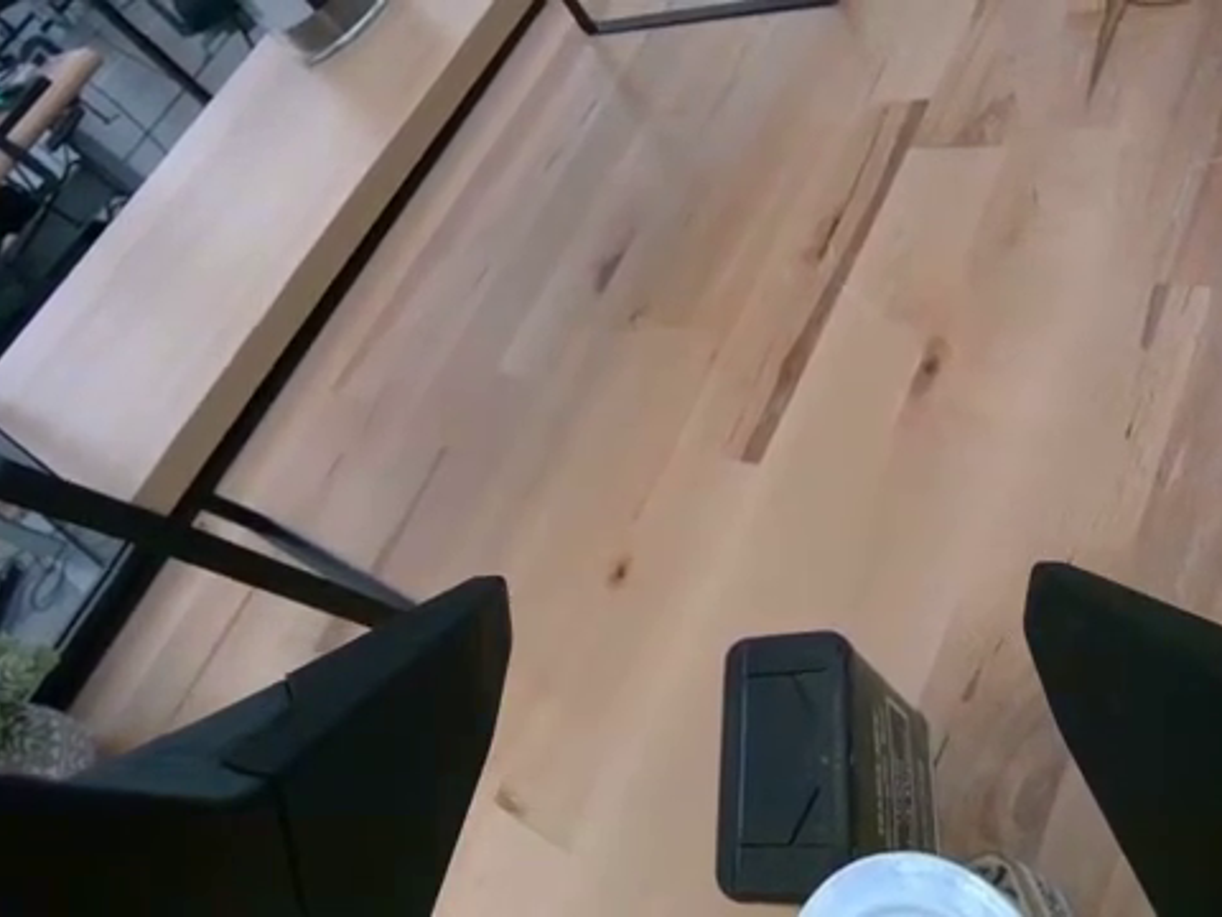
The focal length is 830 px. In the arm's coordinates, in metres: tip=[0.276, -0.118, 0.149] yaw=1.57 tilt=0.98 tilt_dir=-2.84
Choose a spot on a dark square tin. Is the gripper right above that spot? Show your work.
Dark square tin: pixel (808, 762)
Spot straight below the gripper: (954, 810)
Gap right in the picture: about -0.019 m
Gap up in the picture: about -0.001 m
Picture right, in the arm's axes = (cos(yaw), sin(yaw)) = (cos(1.57), sin(1.57)) = (0.001, 1.000)
Picture up, in the arm's axes = (-sin(yaw), cos(yaw)) = (-1.000, 0.001)
Move = gap right * picture right + gap up * picture up = -0.019 * (0.001, 1.000) + (-0.001) * (-1.000, 0.001) = (0.001, -0.019) m
Goal = tip + move = (0.276, -0.118) + (0.001, -0.019) = (0.277, -0.137) m
Distance to move = sqrt(0.001^2 + (-0.019)^2) = 0.019 m
Lined up (within 0.02 m)? 0.019 < 0.02, so yes
